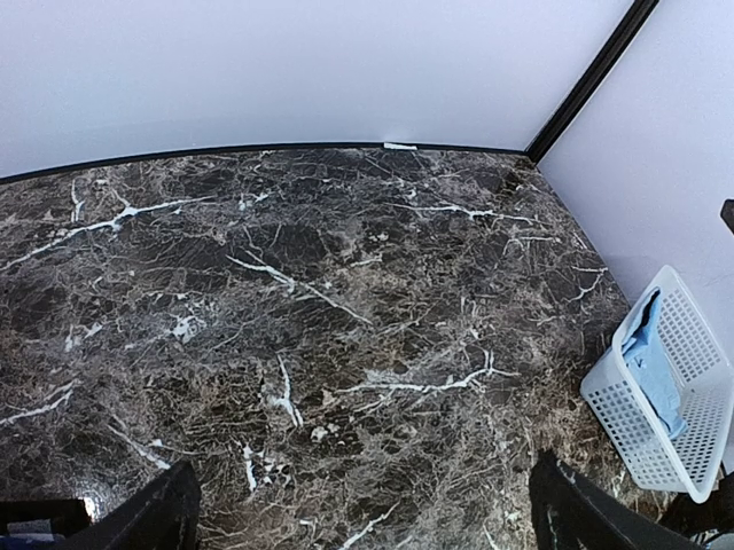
The 3D distance between the surface at (328, 513) and the surface at (274, 197) comes to 14 inches.
The 3D distance between the surface at (388, 311) and the surface at (124, 335) comes to 11 inches.
The 3D distance between the surface at (635, 146) and the surface at (367, 478) comes to 29 inches.
From the viewpoint of this photo, the surface at (124, 335) is 13 inches away.
